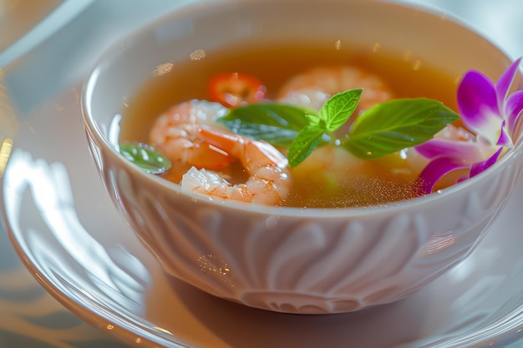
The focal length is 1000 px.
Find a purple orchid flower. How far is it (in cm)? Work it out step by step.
Position in the image: (481, 122)
Edges: (426, 192), (520, 58)
Apparent size = sqrt((520 - 426)^2 + (192 - 58)^2) = 164 px
True size: about 4.7 cm
Depth = focal length * true size / apparent size = 1000 * 4.7 / 164 = 28.7 cm
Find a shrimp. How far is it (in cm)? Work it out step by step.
Position in the image: (333, 84)
Edges: (280, 89), (387, 86)
Apparent size = sqrt((387 - 280)^2 + (89 - 86)^2) = 107 px
True size: about 3.6 cm
Depth = focal length * true size / apparent size = 1000 * 3.6 / 107 = 33.6 cm
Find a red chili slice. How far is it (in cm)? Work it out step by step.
Position in the image: (236, 89)
Edges: (209, 88), (265, 91)
Apparent size = sqrt((265 - 209)^2 + (91 - 88)^2) = 56 px
True size: about 1.9 cm
Depth = focal length * true size / apparent size = 1000 * 1.9 / 56 = 33.9 cm
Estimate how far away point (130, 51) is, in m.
0.304
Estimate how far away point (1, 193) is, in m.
0.277
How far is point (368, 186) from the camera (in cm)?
28.8
